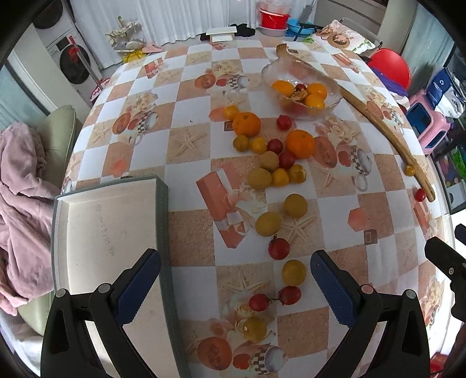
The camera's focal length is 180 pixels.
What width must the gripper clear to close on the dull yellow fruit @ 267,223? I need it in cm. About 2.6 centimeters
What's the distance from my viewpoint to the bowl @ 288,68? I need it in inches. About 9.5 inches
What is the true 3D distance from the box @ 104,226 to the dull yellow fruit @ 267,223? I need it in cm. About 21.5 centimeters
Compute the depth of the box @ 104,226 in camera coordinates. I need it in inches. About 7.8 inches
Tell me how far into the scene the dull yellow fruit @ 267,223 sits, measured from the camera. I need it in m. About 0.179 meters
